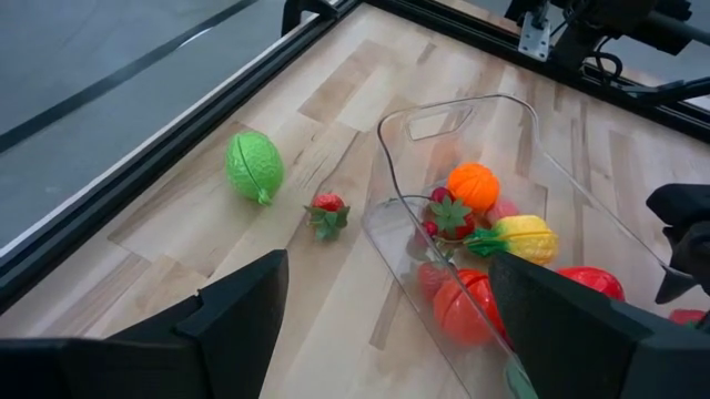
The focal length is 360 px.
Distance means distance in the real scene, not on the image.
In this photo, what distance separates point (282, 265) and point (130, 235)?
0.246 metres

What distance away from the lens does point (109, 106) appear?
1470mm

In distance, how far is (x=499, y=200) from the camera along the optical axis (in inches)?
14.44

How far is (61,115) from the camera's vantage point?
54.81 inches

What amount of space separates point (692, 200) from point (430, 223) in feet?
0.719

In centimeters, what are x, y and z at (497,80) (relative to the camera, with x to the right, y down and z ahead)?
(21.9, -19.4, 56.3)

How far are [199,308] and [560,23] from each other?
0.800m

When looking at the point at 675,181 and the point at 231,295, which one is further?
the point at 675,181

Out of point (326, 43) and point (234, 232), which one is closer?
point (234, 232)

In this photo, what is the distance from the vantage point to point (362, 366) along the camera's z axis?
26.2 centimetres

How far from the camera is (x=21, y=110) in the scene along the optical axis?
1.368 meters

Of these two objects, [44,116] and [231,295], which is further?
[44,116]

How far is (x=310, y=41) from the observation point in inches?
19.91

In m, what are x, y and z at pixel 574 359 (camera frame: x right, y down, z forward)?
(0.043, 0.032, 0.072)

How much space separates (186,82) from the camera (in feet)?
5.458

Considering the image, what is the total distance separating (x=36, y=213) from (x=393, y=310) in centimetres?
135.2

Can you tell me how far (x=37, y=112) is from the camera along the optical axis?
54.30 inches
